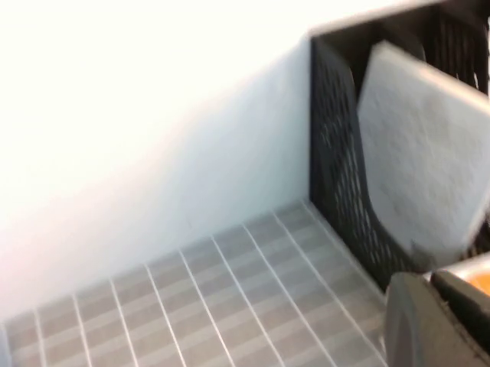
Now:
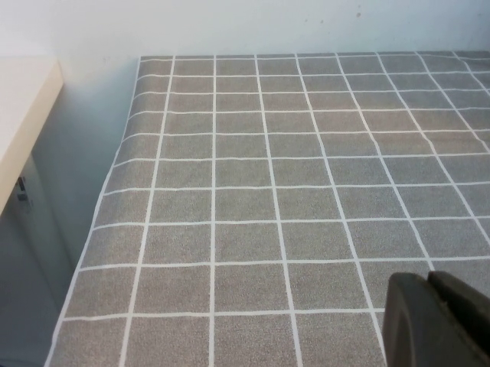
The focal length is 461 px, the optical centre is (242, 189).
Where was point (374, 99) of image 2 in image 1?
[230, 318]
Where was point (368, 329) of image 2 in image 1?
out of view
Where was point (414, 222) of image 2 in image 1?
out of view
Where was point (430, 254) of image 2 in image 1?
out of view
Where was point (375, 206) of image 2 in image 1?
out of view
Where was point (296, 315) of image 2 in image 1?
out of view
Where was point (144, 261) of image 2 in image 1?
out of view
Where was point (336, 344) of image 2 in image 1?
out of view
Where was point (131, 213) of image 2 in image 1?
out of view
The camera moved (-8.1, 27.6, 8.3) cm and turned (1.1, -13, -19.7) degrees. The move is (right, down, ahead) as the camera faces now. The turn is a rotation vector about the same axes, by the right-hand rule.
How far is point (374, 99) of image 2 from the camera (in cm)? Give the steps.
In image 1: (230, 318)
Lens distortion: small
Corrected for the turn = (230, 318) rotated by (-1.1, 13, 19.7) degrees = (288, 335)
Disparity in y = 335 - 99 = 236 px
Pixels from centre = 335 - 189 = 146 px
Depth = (focal length * move down - pixels from centre * move ahead) / disparity = (461 * 27.6 - 146 * 8.3) / 236 = (12723.6 - 1211.8) / 236 = 11511.8 / 236 = 48.8 cm
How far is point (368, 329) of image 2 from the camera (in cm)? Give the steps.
In image 1: out of view, so can't triangulate
Estimated depth: about 27.7 cm
